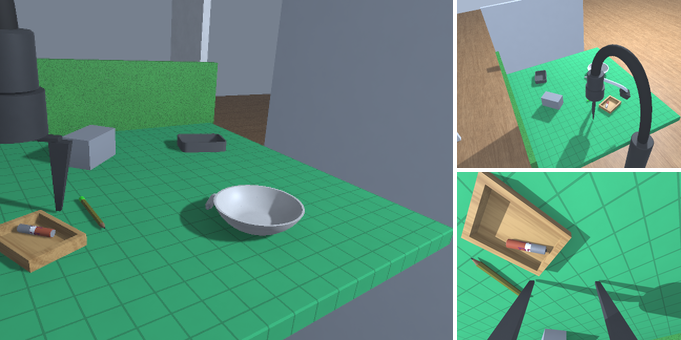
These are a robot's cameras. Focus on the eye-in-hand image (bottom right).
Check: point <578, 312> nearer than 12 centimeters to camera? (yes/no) No
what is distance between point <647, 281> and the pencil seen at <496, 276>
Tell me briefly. It's about 23.5 centimeters.
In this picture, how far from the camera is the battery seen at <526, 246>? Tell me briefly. Approximately 12.4 centimeters.
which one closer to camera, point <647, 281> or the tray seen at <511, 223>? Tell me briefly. I'd say the tray seen at <511, 223>.
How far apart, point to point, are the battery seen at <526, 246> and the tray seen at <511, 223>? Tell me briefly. About 2.9 centimeters apart.
